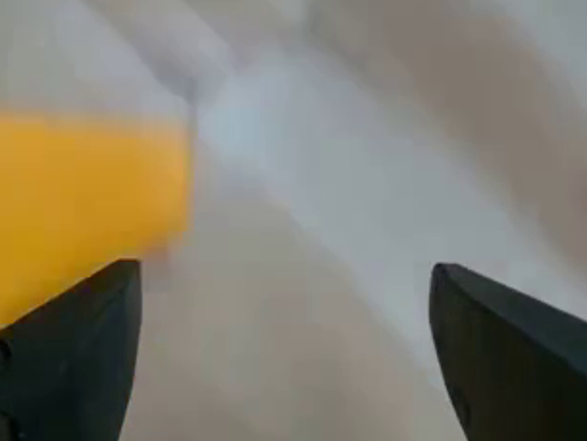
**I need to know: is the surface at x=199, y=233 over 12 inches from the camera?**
No.

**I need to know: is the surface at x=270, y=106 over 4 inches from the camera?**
Yes.

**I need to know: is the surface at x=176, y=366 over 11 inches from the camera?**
No.

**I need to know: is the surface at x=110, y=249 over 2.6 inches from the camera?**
Yes.

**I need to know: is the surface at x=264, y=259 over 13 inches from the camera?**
No.

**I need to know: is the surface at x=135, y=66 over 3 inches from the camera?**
Yes.

